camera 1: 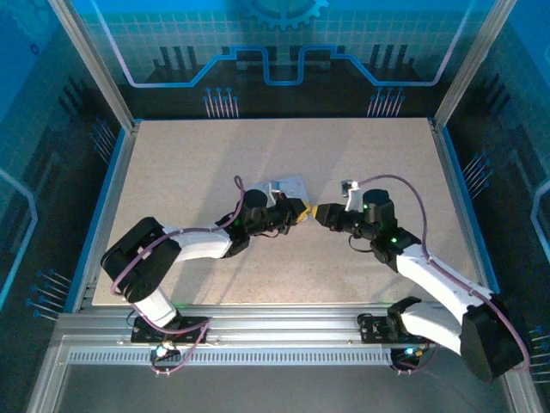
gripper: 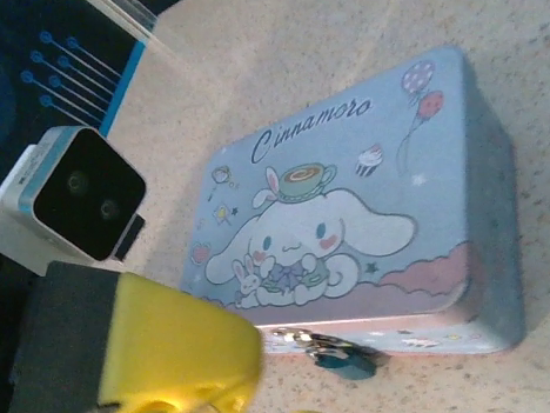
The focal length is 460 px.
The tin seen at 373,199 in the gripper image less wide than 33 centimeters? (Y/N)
Y

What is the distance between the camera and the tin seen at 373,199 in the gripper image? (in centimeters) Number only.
20.6

